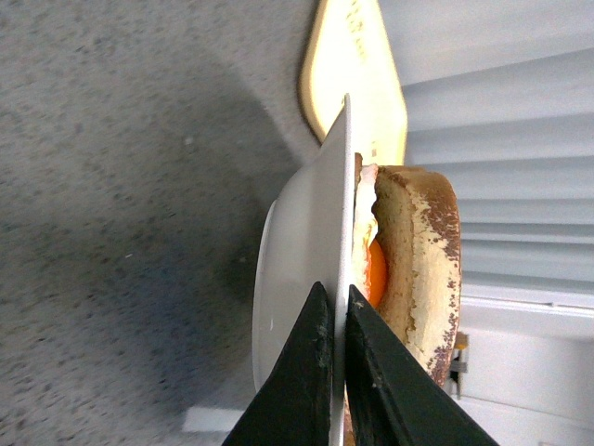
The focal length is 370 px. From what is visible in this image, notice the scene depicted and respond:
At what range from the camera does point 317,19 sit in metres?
0.308

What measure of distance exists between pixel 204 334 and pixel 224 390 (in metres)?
0.037

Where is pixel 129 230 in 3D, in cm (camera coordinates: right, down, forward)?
(-6.9, 0.1, 15.2)

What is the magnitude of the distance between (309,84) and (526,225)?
2.600ft

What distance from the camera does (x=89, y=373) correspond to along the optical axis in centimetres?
13.5

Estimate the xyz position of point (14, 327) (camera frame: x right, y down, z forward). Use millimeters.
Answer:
(-89, 31, 115)

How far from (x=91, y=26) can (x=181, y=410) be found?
0.168 m

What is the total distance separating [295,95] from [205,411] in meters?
0.228

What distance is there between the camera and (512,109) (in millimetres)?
567

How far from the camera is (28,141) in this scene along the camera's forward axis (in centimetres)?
12.0

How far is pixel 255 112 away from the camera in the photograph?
0.242 m

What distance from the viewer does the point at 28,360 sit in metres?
0.118

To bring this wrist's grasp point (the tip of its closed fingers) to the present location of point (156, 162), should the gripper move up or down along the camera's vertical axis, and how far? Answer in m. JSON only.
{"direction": "up", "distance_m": 0.048}

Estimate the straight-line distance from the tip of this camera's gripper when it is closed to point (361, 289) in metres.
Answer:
0.029

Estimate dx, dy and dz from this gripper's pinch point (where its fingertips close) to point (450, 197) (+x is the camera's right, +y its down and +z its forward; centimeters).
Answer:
(4.9, -3.1, 4.2)

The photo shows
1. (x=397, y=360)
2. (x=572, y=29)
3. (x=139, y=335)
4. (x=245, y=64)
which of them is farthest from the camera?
(x=572, y=29)

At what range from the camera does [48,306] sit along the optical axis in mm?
124

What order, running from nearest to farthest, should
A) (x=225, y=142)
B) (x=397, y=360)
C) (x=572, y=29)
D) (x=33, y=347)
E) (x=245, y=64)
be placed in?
(x=397, y=360) < (x=33, y=347) < (x=225, y=142) < (x=245, y=64) < (x=572, y=29)

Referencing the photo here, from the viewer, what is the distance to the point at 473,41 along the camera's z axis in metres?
0.479

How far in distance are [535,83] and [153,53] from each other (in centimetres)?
56.5

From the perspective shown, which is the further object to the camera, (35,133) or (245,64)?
(245,64)

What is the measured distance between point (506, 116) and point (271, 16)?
47.0cm

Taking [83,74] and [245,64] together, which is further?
[245,64]

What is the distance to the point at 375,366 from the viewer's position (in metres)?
0.068

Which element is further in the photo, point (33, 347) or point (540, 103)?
point (540, 103)

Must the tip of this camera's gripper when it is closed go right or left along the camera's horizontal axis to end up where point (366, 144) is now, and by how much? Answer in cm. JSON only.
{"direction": "right", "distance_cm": 7.2}

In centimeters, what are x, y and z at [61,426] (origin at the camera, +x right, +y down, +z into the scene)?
(-8.1, 6.9, 12.7)
